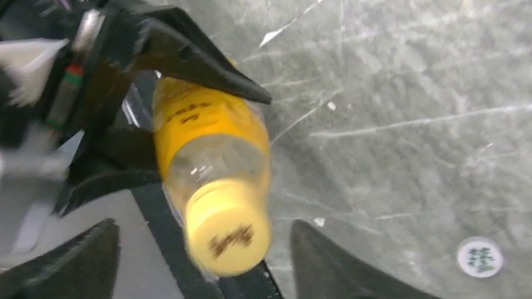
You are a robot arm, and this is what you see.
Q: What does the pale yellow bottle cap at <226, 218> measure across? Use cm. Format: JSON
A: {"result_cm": 2.9}
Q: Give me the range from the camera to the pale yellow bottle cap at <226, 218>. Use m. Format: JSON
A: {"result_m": 0.135}
